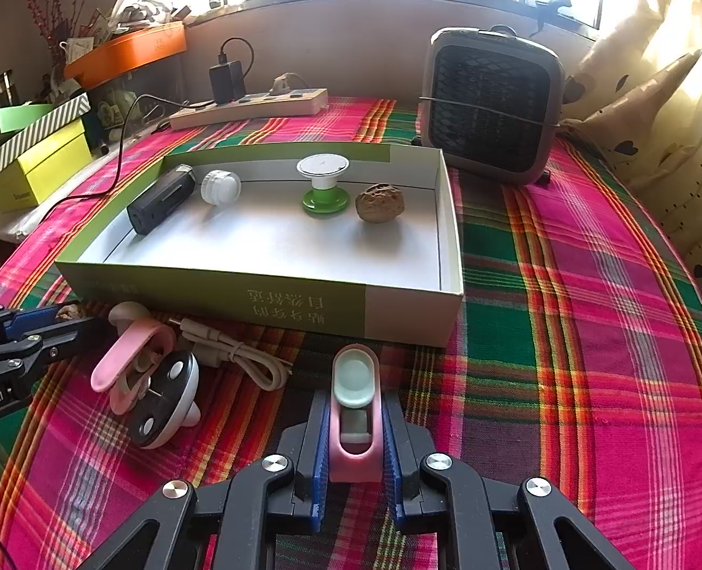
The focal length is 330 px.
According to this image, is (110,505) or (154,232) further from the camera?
(154,232)

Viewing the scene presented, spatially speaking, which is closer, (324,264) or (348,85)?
(324,264)

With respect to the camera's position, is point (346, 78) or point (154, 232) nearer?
point (154, 232)

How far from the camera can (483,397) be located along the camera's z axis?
126 millimetres

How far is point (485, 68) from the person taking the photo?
19.9cm

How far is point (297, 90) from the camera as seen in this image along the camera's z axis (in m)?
0.441

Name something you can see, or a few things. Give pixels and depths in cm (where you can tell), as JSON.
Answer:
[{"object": "coiled white cable", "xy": [243, 355]}, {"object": "pink clip", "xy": [128, 355], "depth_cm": 11.7}, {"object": "power strip", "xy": [248, 108], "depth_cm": 41.0}, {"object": "small heater", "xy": [492, 105], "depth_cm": 21.5}]

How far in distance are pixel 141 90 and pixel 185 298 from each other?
61.5cm

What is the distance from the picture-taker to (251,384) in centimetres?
13.3

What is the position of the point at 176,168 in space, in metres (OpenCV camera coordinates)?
(-0.145, -0.101, 0.235)

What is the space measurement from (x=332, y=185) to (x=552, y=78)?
0.193 meters

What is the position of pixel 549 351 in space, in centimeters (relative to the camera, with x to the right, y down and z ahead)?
(10.0, 3.1, 14.0)

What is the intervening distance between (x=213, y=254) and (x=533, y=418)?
7.79 inches

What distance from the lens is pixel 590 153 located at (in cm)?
38.1

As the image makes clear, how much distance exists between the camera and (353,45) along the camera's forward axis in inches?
18.37

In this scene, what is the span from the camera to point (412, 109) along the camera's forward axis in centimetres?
43.1

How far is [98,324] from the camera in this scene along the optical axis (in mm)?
139

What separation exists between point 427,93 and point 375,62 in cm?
33.1
